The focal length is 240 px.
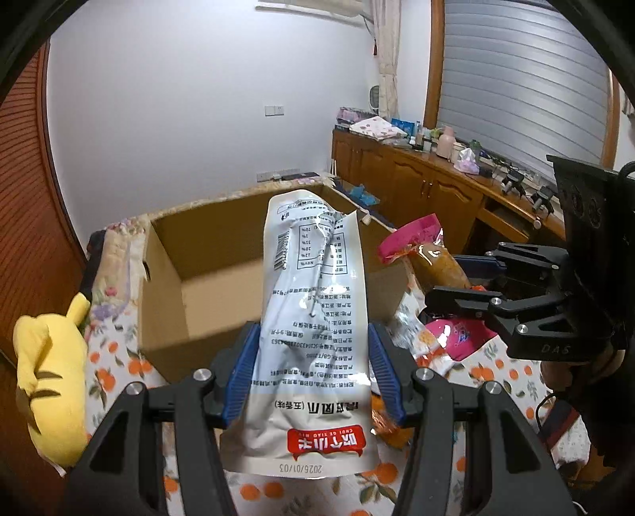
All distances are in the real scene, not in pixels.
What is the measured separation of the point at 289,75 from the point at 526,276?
2.160m

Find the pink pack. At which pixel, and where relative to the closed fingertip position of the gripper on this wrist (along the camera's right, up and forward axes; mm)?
(429, 254), offset (87, 42, 42)

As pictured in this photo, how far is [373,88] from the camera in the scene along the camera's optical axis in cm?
188.9

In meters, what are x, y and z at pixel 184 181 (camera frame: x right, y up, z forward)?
(-1.077, 0.675, 1.711)

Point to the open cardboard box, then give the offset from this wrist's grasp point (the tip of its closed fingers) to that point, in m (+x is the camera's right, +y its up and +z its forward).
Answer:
(206,254), offset (-0.182, 0.050, 0.251)

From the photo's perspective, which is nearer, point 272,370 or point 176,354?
point 272,370

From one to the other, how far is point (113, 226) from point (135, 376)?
1.102m

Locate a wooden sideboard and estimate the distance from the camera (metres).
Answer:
(437, 191), 1.346 metres

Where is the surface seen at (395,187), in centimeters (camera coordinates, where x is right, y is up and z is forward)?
(58.3, 55.6, 166.0)

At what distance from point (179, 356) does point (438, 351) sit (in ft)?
0.973

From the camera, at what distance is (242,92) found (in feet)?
4.938

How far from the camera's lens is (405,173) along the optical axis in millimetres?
1534

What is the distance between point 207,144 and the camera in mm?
1638

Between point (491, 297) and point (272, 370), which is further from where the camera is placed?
point (491, 297)

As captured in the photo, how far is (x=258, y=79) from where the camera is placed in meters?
1.492

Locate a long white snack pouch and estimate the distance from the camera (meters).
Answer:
(314, 318), 0.115 meters

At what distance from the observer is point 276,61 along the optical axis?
1.449 meters

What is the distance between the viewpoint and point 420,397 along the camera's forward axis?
0.223ft

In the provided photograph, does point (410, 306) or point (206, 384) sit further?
point (410, 306)

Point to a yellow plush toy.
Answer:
[52, 377]

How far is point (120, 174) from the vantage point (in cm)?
135.3

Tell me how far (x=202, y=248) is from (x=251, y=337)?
31.7cm
